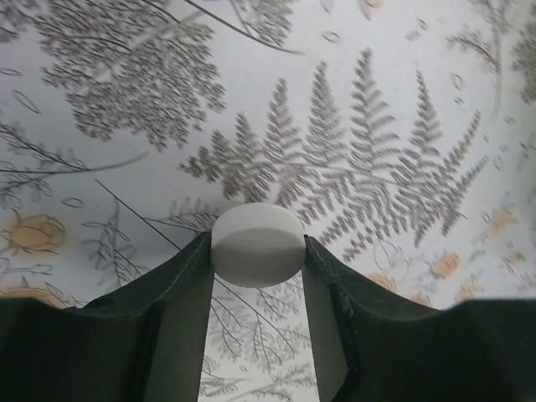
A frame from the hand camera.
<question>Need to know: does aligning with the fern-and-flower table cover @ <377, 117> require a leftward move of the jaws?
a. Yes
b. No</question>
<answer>b</answer>
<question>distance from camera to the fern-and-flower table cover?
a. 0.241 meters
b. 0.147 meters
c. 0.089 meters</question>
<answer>b</answer>
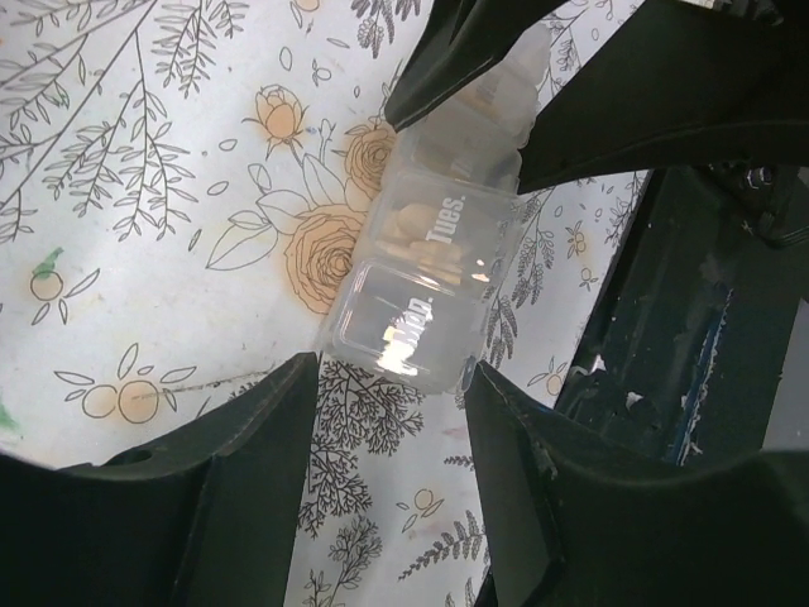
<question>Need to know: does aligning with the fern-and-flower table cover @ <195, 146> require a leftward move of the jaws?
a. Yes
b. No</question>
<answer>a</answer>
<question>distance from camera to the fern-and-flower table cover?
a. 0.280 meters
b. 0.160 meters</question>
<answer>b</answer>
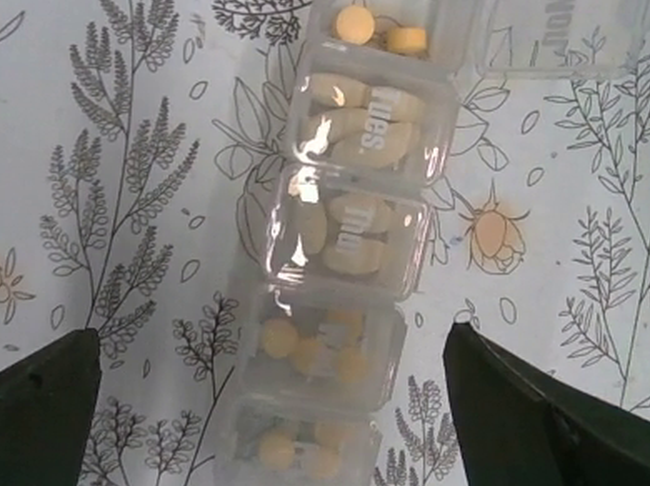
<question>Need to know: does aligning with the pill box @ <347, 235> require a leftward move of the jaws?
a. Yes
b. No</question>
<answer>b</answer>
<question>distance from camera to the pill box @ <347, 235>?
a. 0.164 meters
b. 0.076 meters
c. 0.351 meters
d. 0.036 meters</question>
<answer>a</answer>
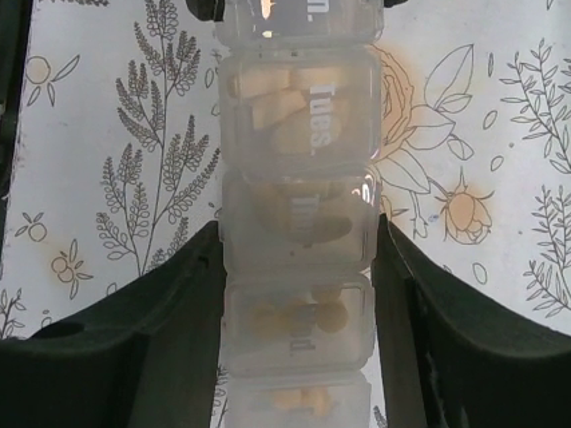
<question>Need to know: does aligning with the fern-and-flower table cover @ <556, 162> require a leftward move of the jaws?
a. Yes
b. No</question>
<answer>b</answer>
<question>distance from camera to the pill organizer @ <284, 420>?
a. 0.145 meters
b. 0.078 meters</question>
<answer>a</answer>
